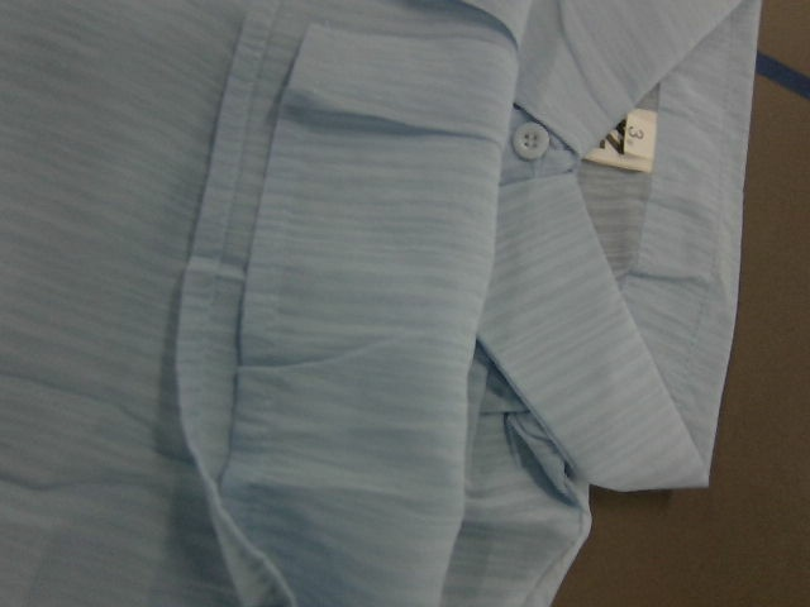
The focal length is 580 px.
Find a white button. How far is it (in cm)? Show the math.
Pixel: (529, 141)
Edges: (517, 129), (543, 155)
Apparent size = √((543 − 517)² + (155 − 129)²) = 37 px
Actual size ≈ 1.2 cm
Distance from the camera = focal length × actual size ÷ apparent size = 580 × 1.2 ÷ 37 = 18.8 cm
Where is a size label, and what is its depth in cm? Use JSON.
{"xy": [625, 143], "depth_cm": 20.4}
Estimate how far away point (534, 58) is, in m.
0.200
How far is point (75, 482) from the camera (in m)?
0.144
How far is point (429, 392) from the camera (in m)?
0.162
